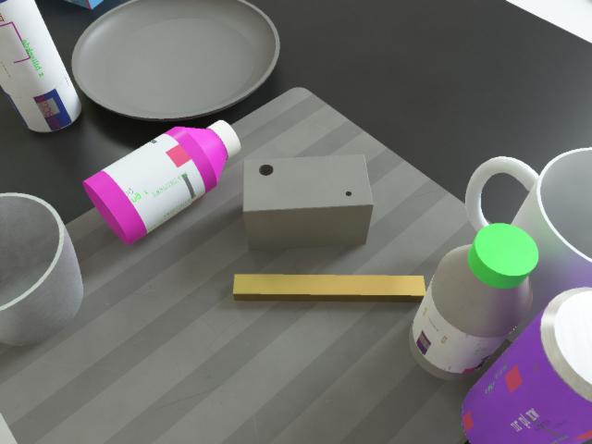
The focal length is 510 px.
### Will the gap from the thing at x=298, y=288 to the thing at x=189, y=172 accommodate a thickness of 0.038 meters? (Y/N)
Y

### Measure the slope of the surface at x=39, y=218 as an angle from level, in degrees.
approx. 83°

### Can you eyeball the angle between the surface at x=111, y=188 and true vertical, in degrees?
approx. 78°

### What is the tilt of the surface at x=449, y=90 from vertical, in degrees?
approx. 90°

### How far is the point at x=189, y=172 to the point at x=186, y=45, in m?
approx. 0.214 meters

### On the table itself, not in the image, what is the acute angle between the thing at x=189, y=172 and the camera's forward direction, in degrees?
approx. 47°

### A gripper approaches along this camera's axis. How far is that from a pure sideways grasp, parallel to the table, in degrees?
approx. 55°

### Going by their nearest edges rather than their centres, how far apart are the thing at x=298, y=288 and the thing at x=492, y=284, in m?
approx. 0.006 meters

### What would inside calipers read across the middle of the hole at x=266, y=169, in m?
approx. 0.011 meters

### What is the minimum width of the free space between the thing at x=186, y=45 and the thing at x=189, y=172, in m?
approx. 0.028 meters

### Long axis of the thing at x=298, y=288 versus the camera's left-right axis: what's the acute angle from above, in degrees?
approx. 1°

